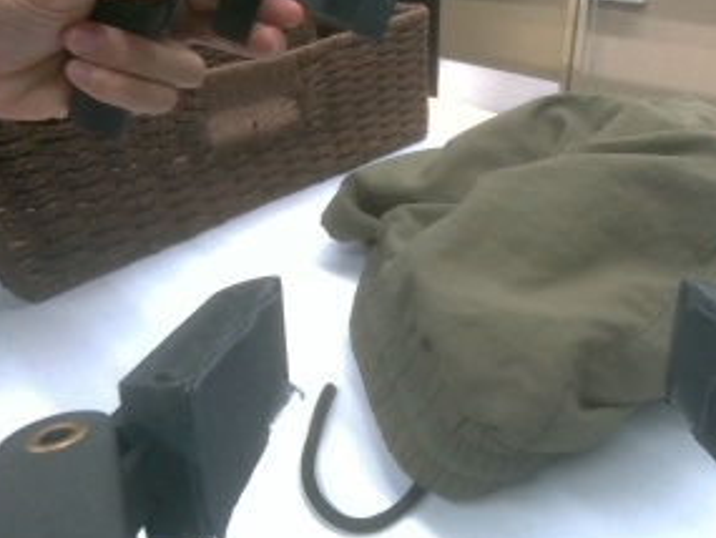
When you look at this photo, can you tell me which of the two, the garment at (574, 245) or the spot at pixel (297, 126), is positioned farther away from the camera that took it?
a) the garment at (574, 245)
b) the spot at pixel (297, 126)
b
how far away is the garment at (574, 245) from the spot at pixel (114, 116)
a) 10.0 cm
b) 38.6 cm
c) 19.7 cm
c
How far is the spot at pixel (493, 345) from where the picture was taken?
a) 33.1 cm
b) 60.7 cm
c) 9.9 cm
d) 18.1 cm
d
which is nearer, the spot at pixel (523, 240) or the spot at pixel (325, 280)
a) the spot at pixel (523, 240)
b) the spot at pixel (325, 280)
a
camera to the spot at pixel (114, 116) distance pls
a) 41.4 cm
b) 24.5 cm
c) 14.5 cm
b
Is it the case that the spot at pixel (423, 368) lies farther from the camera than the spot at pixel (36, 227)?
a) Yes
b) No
b
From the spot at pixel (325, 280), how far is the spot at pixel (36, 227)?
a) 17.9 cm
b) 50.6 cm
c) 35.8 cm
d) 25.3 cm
a
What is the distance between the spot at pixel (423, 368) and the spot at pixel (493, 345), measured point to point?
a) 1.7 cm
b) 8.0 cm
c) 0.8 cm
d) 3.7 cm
d
